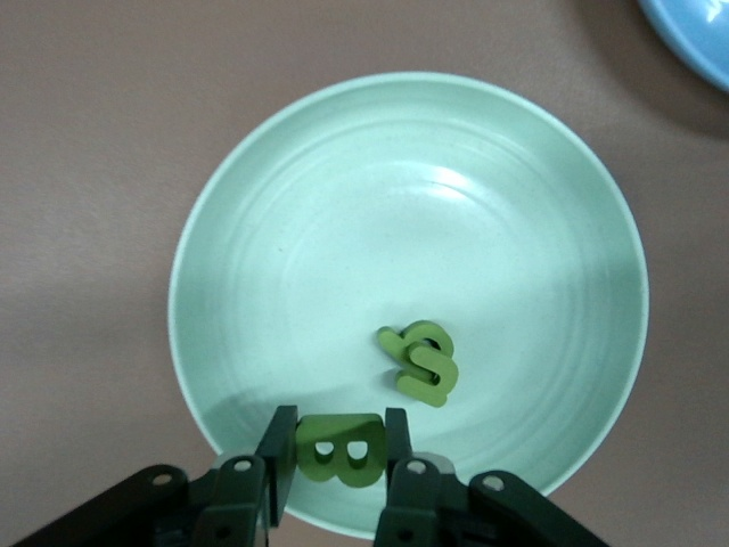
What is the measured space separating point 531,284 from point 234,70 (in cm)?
16.5

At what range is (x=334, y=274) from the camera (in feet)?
0.666

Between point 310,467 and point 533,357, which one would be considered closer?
point 310,467

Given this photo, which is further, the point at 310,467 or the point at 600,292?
the point at 600,292

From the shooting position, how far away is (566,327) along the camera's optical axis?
203 millimetres

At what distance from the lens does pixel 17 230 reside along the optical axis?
0.202 meters

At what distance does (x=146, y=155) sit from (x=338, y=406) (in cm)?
14.6

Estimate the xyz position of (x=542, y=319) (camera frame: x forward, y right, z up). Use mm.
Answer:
(206, 82, -19)

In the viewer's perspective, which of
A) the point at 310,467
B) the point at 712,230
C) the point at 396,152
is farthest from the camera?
the point at 712,230

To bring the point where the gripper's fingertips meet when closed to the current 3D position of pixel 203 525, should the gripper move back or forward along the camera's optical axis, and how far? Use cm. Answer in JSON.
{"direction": "back", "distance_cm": 7.7}

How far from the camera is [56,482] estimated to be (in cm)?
22.0

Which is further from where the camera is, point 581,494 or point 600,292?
point 581,494

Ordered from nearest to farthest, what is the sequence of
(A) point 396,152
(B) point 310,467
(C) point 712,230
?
(B) point 310,467 → (A) point 396,152 → (C) point 712,230

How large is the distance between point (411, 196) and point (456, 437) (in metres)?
0.117

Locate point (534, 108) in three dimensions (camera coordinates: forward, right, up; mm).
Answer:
(171, 65, 66)

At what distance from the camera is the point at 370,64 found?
0.196 metres

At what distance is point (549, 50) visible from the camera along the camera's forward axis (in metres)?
0.197

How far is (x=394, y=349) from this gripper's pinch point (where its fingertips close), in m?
0.053

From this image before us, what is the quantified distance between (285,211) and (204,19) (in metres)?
0.090

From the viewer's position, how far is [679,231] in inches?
8.30

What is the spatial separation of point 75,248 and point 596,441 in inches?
9.89

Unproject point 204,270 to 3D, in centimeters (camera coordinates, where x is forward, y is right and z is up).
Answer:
(18.5, -6.9, 0.3)

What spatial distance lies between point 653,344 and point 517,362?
0.072 m

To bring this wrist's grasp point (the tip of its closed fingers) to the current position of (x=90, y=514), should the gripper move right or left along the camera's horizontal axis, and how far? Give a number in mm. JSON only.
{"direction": "left", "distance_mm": 50}

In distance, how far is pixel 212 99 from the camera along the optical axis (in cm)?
19.6

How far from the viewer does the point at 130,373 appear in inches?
8.41

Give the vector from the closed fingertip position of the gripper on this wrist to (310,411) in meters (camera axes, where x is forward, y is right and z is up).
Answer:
(0.044, -0.017, -0.001)
